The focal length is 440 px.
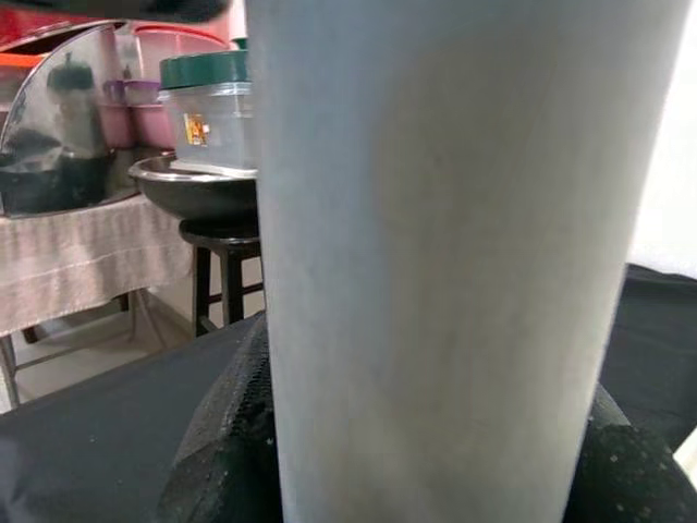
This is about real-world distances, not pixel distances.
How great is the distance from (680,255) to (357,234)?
67.1 centimetres

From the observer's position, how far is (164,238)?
789 mm

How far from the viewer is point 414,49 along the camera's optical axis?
4.2cm

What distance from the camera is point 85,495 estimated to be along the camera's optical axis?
0.253 m

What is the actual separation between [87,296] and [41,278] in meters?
0.074

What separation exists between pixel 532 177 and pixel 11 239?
0.768 meters

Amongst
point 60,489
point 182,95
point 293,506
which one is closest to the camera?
point 293,506

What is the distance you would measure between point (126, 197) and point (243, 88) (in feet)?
1.183

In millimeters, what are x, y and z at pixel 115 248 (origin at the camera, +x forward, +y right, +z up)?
(733, -392, 15)

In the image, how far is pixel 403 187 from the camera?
4.7cm

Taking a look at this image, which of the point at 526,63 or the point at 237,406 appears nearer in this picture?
the point at 526,63

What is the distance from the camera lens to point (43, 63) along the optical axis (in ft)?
2.055

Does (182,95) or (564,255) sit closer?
(564,255)

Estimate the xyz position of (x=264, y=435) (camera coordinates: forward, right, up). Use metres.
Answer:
(0.063, -0.012, -0.026)

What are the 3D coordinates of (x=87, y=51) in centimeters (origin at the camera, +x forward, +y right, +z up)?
(69.3, -41.7, 32.7)

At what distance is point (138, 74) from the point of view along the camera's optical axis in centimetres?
77.4

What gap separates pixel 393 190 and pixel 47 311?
2.616 feet

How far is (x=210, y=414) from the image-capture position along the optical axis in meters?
0.064

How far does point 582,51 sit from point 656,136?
0.016 meters

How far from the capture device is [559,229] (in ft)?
0.160

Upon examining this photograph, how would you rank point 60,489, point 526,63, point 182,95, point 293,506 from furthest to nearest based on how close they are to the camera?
point 182,95, point 60,489, point 293,506, point 526,63

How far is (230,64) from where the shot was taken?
1.763ft

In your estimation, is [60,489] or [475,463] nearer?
[475,463]
